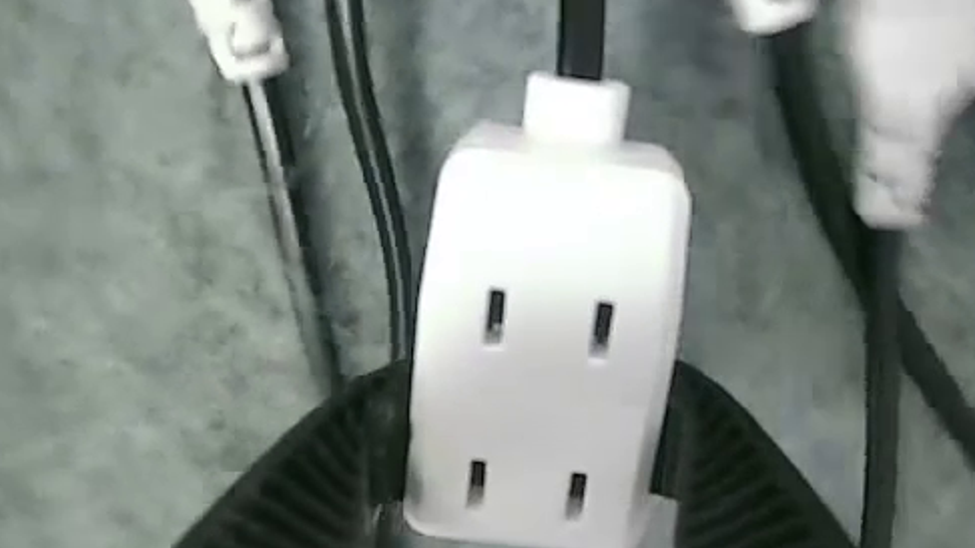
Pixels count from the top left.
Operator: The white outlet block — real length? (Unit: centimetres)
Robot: Estimated 6.0 centimeters.
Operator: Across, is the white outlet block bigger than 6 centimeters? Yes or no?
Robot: no
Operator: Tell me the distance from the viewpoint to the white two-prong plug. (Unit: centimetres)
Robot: Approximately 13.0 centimeters.
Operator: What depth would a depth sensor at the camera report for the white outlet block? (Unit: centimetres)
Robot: About 11.3 centimeters.
